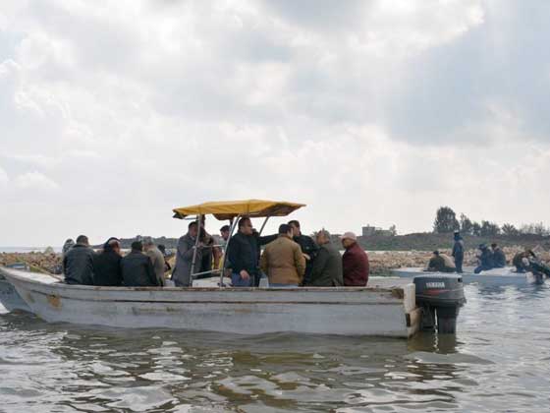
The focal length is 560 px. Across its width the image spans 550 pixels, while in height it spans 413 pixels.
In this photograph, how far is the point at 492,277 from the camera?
2483 cm

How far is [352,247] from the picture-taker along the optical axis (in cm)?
1073

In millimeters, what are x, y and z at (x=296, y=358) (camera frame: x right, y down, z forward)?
(326, 2341, 8651)

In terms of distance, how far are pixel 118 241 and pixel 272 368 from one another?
5.72 meters

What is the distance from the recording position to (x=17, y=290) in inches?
584

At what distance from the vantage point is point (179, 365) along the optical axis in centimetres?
847

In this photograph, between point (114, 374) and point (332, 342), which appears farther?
point (332, 342)

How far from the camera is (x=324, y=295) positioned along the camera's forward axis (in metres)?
9.88

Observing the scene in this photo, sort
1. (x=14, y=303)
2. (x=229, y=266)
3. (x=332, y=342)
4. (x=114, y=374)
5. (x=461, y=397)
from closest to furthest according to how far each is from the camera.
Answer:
1. (x=461, y=397)
2. (x=114, y=374)
3. (x=332, y=342)
4. (x=229, y=266)
5. (x=14, y=303)

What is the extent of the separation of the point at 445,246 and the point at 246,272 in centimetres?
6515

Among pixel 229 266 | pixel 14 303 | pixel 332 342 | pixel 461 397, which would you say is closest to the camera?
pixel 461 397

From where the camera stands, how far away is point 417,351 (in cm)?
908

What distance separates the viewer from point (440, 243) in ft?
248

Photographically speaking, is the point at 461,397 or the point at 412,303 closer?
the point at 461,397

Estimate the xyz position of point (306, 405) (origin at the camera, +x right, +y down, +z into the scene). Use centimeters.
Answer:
(36, 223, 629)

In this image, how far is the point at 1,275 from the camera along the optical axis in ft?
51.4

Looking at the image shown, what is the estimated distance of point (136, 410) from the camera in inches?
245

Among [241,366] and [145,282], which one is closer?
[241,366]

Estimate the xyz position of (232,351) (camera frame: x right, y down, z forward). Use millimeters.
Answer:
(-708, 2406, 9337)

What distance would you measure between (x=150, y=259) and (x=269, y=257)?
2852 mm

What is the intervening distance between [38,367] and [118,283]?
12.5 feet

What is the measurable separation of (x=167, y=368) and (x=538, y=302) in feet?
45.6

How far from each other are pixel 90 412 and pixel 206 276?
266 inches
